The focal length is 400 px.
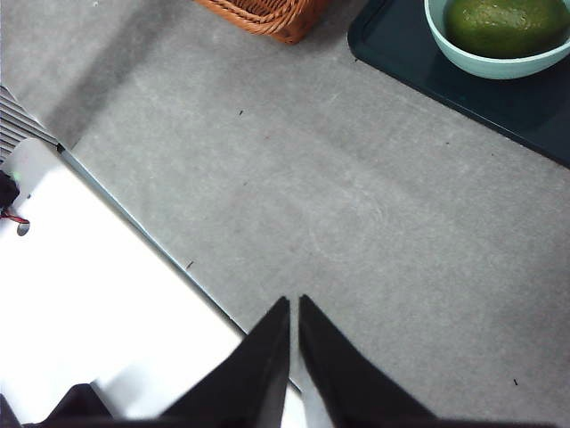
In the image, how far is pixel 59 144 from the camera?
479mm

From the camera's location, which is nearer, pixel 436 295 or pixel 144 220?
pixel 436 295

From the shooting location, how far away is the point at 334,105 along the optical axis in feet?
1.210

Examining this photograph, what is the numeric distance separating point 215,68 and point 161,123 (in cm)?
8.2

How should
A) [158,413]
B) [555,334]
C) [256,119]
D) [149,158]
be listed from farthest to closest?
[149,158] > [256,119] > [158,413] > [555,334]

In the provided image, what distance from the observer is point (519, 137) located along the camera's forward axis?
0.303 metres

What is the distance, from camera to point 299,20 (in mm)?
363

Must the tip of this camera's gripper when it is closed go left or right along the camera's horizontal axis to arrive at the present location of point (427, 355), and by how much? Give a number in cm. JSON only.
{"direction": "right", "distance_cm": 9.6}

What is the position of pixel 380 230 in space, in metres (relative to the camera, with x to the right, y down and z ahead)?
(0.071, 0.014, 0.323)

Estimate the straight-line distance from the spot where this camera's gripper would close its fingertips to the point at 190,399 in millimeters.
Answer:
55

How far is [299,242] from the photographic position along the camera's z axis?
0.342m

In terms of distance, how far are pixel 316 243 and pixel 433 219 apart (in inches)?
3.73

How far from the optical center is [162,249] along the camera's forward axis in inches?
15.24

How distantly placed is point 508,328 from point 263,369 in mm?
254

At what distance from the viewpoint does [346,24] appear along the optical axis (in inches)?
15.29

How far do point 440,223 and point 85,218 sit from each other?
0.354m

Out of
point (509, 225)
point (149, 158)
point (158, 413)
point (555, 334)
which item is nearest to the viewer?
point (555, 334)

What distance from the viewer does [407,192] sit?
0.325 meters

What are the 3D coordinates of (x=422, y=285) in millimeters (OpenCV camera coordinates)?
(98, 55, 302)

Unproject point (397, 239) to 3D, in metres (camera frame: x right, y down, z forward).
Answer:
(0.083, 0.021, 0.317)

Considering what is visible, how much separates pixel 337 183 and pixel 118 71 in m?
0.309

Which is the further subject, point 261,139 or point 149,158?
point 149,158

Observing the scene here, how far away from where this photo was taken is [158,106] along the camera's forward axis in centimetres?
43.9

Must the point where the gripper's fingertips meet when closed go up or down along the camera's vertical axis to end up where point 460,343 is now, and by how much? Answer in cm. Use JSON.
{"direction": "down", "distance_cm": 6.2}

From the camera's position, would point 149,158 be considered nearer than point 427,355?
No

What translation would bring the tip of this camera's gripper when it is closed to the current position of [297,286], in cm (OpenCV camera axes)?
(0.3, 3.2, 21.0)

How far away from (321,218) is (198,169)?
0.139 m
